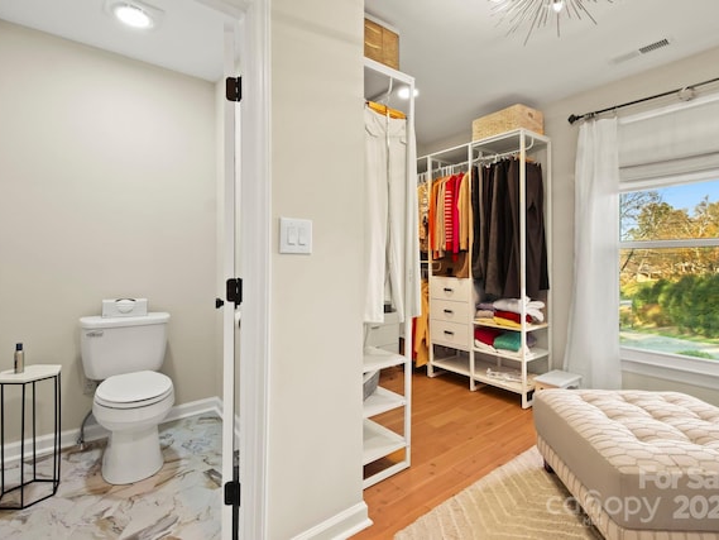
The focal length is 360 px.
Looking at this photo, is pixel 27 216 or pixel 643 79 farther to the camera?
pixel 643 79

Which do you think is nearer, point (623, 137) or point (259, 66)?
point (259, 66)

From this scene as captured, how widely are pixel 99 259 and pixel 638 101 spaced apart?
380 cm

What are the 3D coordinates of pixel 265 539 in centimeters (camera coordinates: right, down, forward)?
(-32, 94, 127)

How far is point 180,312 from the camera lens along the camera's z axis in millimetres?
2617

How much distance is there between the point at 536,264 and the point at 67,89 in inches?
133

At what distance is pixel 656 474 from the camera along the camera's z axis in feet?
3.89

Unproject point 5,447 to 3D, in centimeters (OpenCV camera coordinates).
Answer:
(-196, 98, 204)

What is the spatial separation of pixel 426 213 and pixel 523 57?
143 centimetres

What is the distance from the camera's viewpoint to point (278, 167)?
1.30m

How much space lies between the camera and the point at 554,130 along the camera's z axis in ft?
10.0

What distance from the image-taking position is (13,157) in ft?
6.70

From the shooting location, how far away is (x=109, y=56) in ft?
7.58

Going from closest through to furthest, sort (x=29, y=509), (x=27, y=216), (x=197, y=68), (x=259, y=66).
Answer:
1. (x=259, y=66)
2. (x=29, y=509)
3. (x=27, y=216)
4. (x=197, y=68)

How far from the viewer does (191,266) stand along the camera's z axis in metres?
2.65

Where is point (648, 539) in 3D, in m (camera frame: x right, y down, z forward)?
(0.95, 0.88, 1.17)

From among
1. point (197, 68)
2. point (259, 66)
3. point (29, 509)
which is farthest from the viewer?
point (197, 68)

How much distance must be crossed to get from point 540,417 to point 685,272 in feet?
5.58

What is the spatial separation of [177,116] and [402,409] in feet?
8.92

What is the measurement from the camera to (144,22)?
1.99 meters

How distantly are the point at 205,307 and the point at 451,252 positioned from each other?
6.97ft

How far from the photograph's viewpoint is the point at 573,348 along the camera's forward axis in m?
2.86

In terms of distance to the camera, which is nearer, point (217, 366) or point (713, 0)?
point (713, 0)
